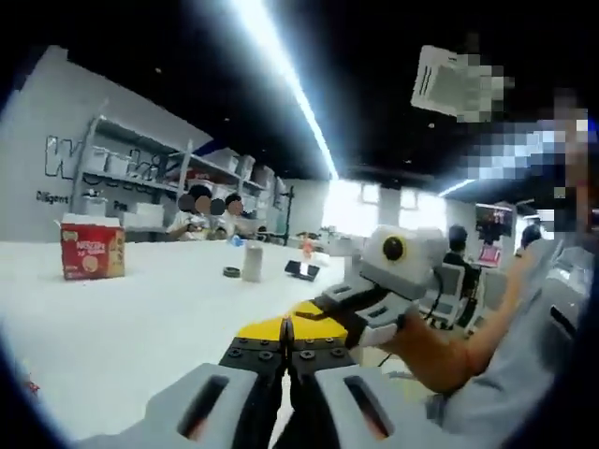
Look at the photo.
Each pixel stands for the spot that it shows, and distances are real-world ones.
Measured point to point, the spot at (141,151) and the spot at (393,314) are 3.27 m apart.
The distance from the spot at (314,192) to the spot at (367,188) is 1.47 m.
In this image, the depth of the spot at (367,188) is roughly 5.01 m.
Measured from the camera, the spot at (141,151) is 2.11 m away.
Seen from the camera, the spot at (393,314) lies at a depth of 0.14 m.
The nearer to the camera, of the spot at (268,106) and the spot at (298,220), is the spot at (268,106).
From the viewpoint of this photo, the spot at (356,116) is 2.48 m away.
